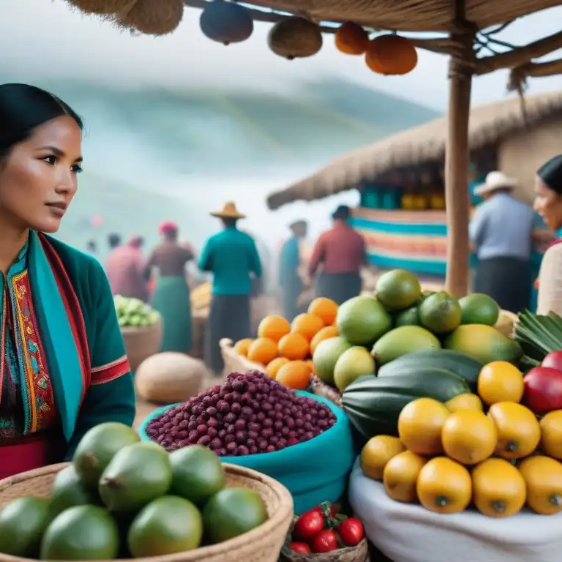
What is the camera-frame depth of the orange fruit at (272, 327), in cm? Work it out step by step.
Edge pixels: (258, 328), (290, 328)
Real size across the view ~ 12.5 cm
Size in the image = 290 - 258 = 32 px
Focal length ~ 690 px
Distance = focal length * real size / size in the image = 690 * 12.5 / 32 = 269.5 cm
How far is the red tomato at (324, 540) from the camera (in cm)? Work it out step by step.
Edge pixels: (310, 545), (338, 545)
Real size across the view ~ 6.0 cm
Size in the image = 338 - 310 = 28 px
Distance = focal length * real size / size in the image = 690 * 6.0 / 28 = 147.9 cm
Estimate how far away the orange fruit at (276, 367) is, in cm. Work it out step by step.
Edge pixels: (285, 357), (269, 376)
Real size across the view ~ 8.6 cm
Size in the image = sqrt((285 - 269)**2 + (376 - 357)**2) = 25 px
Distance = focal length * real size / size in the image = 690 * 8.6 / 25 = 237.4 cm
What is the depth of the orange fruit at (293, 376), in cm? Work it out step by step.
Edge pixels: (275, 376), (310, 376)
Real size across the view ~ 11.6 cm
Size in the image = 310 - 275 = 35 px
Distance = focal length * real size / size in the image = 690 * 11.6 / 35 = 228.7 cm
